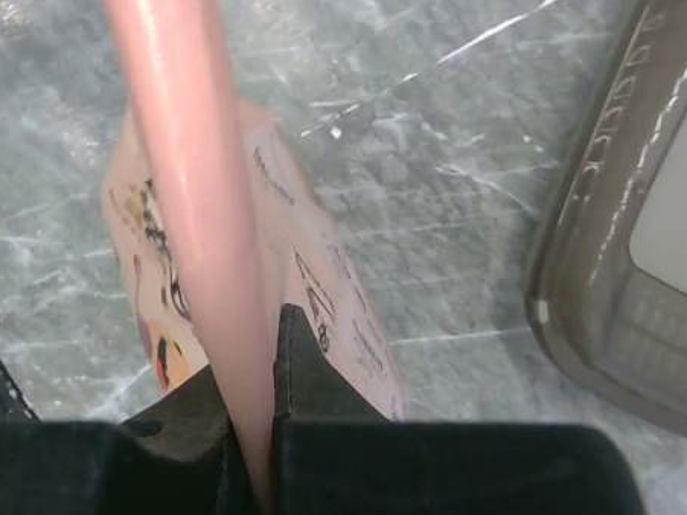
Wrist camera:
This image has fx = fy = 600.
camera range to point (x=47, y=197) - 13.8 in
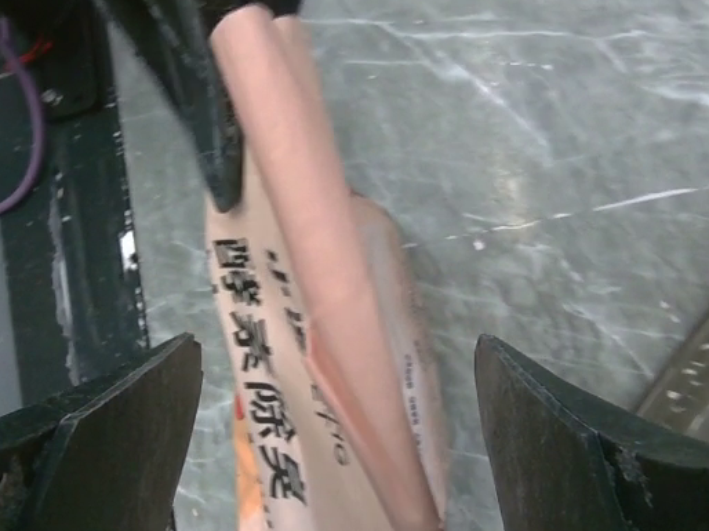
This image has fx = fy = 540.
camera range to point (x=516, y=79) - 14.6 in
